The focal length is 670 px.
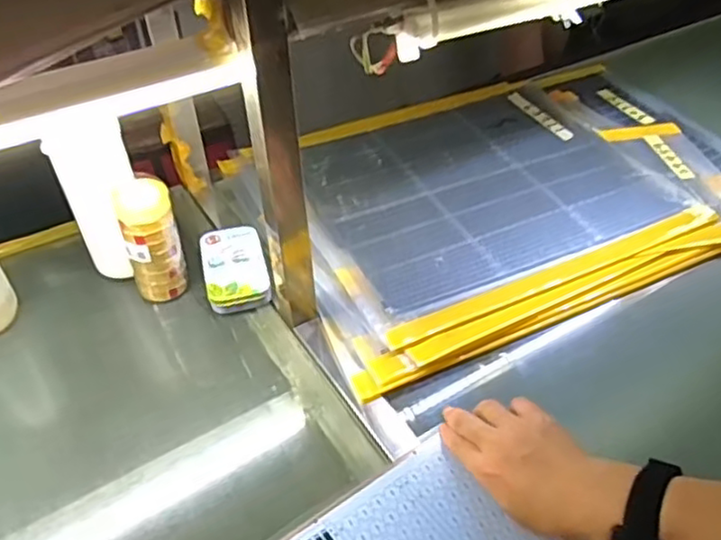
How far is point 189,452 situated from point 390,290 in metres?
0.250

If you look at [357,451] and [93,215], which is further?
[93,215]

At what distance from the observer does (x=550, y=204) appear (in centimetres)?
79.5

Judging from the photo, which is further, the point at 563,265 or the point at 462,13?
the point at 563,265

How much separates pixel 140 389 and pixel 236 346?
95 mm

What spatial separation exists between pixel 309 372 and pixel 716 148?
0.642 metres

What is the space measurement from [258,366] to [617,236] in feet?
1.378

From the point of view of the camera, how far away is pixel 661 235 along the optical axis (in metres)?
0.734

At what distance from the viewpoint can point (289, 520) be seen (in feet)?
1.697

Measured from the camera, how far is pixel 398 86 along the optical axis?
189.5 centimetres

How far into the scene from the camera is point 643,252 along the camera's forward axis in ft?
2.344

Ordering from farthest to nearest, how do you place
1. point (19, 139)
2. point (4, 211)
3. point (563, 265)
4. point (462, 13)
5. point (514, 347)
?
point (514, 347), point (4, 211), point (563, 265), point (19, 139), point (462, 13)

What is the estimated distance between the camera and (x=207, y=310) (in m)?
0.686

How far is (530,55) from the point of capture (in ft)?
5.480

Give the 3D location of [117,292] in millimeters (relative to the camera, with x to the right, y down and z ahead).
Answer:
(-254, 25, 715)

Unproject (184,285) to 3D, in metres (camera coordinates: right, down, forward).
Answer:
(-0.178, 0.016, 0.690)

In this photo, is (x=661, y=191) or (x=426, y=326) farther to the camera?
(x=661, y=191)

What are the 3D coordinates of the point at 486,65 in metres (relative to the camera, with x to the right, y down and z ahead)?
(0.336, -0.546, 1.794)

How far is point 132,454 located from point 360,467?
0.629 ft

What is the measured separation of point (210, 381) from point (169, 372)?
0.042 metres

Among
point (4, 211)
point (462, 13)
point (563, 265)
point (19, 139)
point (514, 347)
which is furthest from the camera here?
point (514, 347)

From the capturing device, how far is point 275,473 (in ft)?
1.794

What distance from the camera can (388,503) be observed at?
521 millimetres
